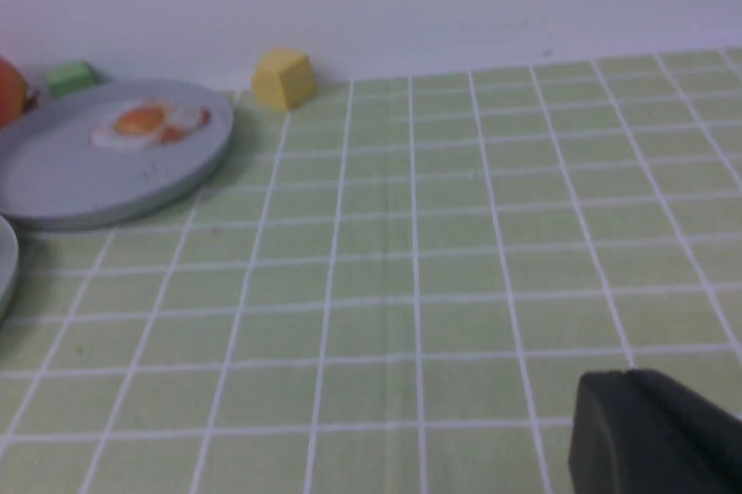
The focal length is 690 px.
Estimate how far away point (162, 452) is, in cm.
30.4
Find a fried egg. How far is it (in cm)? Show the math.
Location: (151, 122)
Endpoints: (90, 135), (208, 110)
Apparent span = sqrt((208 - 90)^2 + (135 - 110)^2) = 121 px
Actual span ≈ 9.1 cm
Distance from the camera = focal length * actual span / apparent span = 690 * 9.1 / 121 = 51.9 cm
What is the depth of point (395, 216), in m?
0.421
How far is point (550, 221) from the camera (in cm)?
40.1
